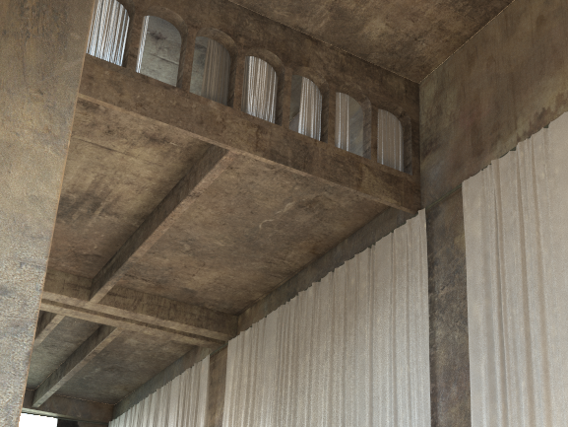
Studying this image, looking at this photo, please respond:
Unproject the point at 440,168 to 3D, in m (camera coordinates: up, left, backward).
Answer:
(0.77, -2.69, -14.89)

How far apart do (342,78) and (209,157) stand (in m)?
2.82

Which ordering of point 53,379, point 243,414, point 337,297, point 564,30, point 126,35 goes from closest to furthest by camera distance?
point 564,30 < point 126,35 < point 337,297 < point 243,414 < point 53,379

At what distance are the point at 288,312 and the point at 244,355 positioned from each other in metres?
2.10

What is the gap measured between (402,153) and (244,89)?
127 inches

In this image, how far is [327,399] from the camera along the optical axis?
15.6 metres

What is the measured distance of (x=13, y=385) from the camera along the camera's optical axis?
359cm

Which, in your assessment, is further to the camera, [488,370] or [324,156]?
[324,156]

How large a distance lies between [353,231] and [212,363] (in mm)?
6609

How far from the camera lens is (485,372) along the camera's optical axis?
12.0m

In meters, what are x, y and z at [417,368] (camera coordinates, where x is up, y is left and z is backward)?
(-2.45, -2.12, -13.48)

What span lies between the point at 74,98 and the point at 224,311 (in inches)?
655

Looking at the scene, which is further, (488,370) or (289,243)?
(289,243)

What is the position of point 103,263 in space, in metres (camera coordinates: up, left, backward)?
(-1.09, 3.86, -18.76)

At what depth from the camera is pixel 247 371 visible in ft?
62.6

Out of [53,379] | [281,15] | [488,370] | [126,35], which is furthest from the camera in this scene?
[53,379]

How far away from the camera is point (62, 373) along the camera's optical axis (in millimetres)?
24230

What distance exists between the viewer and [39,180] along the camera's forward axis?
4.05m

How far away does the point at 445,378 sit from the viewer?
1305 centimetres

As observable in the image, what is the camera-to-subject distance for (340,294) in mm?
16409

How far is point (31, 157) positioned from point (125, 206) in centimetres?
1260

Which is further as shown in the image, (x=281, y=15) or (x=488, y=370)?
(x=281, y=15)

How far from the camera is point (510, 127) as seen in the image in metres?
13.5
